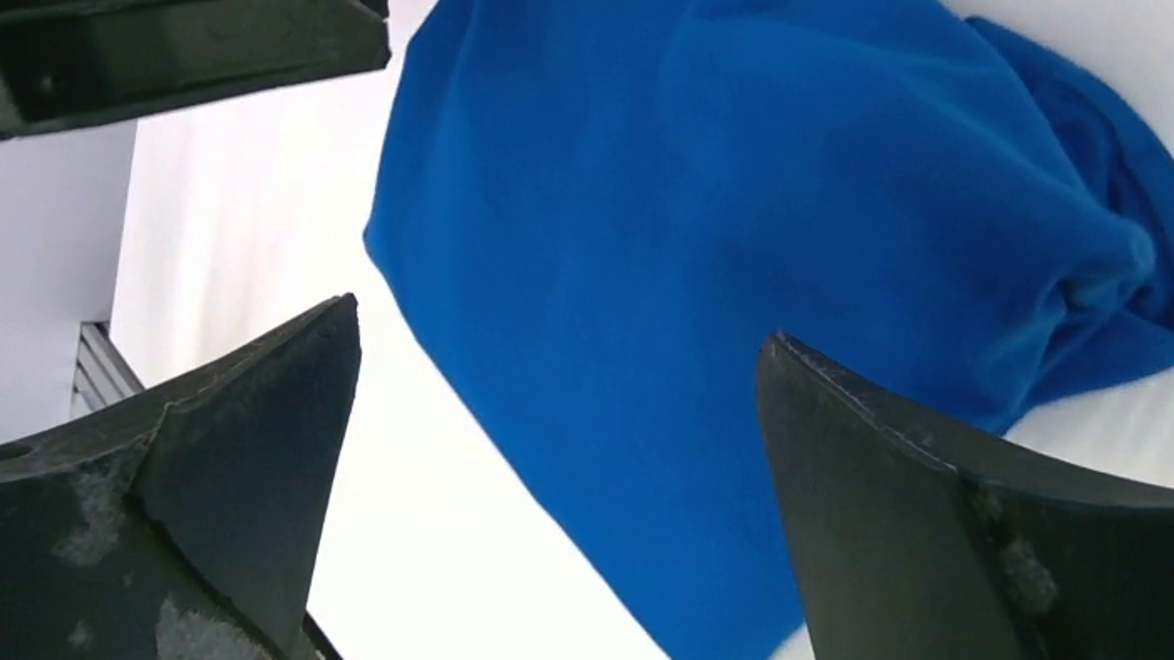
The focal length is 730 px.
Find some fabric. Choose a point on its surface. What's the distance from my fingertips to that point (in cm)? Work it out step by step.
Where the fingertips would meet: at (546, 342), depth ≈ 14.9 cm
Fabric: at (722, 149), depth ≈ 22.0 cm
Forward = object depth - fingertip depth = 22.0 - 14.9 = 7.1 cm
Right of the fingertips ≈ 5.2 cm
Down from the fingertips ≈ -5.0 cm
Total distance = √(forward² + right² + down²) = √(7.1² + 5.2² + (-5.0)²) = 10.1 cm
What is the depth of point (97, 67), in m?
0.16
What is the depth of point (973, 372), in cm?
18.5
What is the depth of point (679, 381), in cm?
23.4
